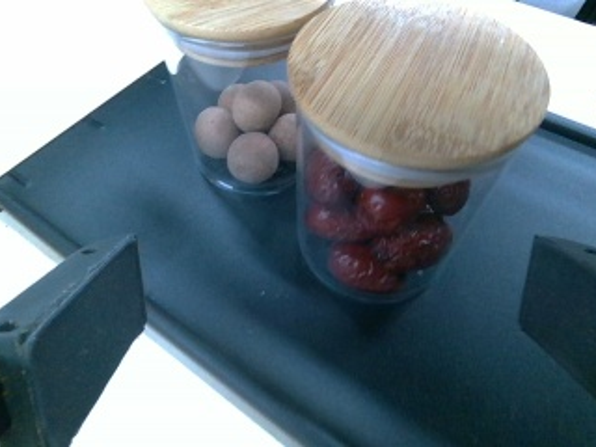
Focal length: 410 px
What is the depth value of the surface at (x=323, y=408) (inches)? 5.5
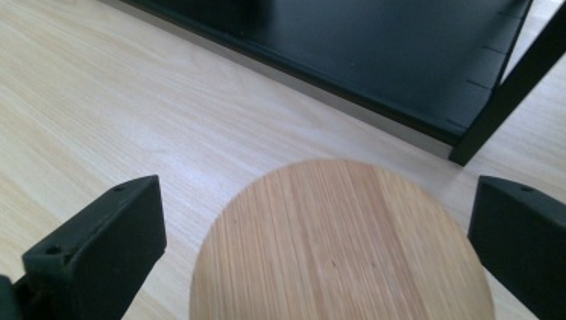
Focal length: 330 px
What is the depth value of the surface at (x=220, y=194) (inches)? 7.2
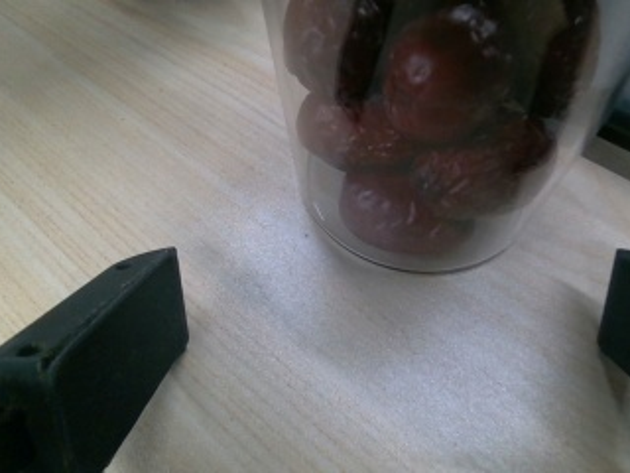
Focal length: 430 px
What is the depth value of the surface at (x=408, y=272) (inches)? 4.0
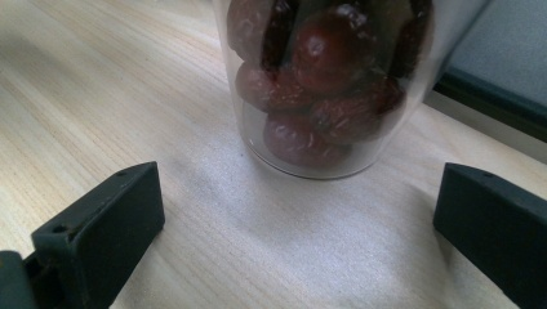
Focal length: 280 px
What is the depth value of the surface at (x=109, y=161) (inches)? 4.2
